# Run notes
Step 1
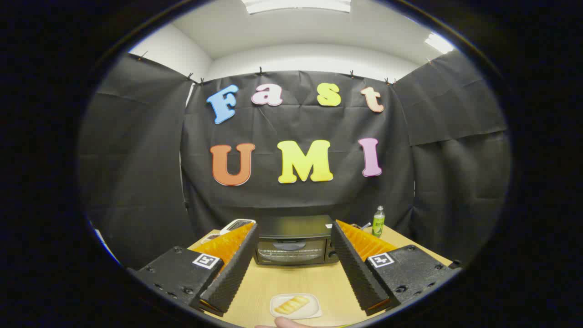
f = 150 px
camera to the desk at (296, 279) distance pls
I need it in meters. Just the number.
0.384
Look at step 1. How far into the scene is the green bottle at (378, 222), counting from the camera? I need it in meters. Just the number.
0.615
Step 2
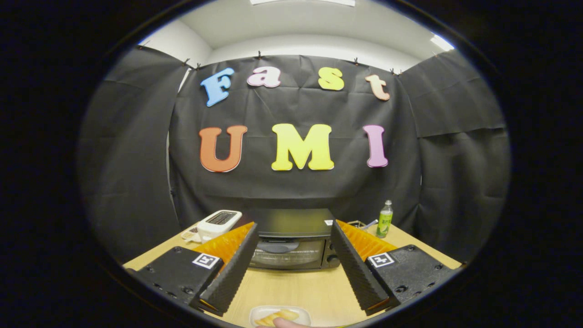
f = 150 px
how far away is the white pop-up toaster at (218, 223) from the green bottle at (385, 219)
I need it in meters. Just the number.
0.651
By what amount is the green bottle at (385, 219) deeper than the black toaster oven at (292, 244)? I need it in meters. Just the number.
0.185
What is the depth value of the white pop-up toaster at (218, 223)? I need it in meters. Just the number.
0.441
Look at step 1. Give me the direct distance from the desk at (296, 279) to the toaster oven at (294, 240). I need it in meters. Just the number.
0.185
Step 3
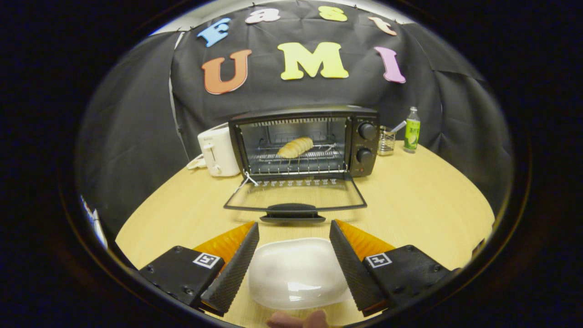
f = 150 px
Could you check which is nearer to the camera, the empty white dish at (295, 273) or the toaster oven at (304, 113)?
empty white dish
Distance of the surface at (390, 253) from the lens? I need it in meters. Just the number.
0.065
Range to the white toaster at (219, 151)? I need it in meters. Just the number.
0.370
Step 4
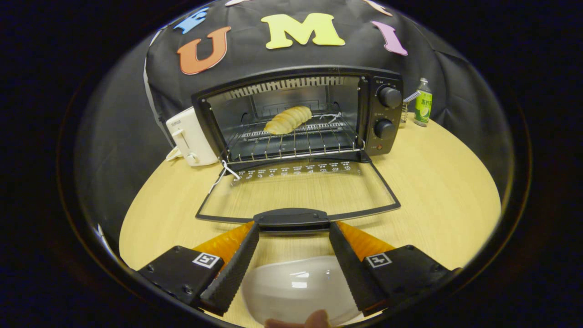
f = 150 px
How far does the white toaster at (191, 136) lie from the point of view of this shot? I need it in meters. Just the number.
0.256
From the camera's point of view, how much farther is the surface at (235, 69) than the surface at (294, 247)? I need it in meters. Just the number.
0.285
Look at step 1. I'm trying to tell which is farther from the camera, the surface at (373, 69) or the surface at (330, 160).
surface at (373, 69)
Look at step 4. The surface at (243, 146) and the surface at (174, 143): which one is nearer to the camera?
surface at (243, 146)
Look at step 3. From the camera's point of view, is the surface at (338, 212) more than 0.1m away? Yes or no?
yes
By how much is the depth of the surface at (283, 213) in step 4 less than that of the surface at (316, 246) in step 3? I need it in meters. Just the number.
0.042
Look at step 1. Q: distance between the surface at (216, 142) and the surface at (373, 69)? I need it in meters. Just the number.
1.797
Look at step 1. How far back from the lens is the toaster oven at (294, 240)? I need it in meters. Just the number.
0.440
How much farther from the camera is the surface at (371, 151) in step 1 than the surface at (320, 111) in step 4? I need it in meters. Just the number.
0.585
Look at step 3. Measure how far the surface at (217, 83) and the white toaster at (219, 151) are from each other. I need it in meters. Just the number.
0.567
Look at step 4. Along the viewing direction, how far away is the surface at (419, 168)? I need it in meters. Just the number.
0.218
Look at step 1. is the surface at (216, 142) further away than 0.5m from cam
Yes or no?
yes
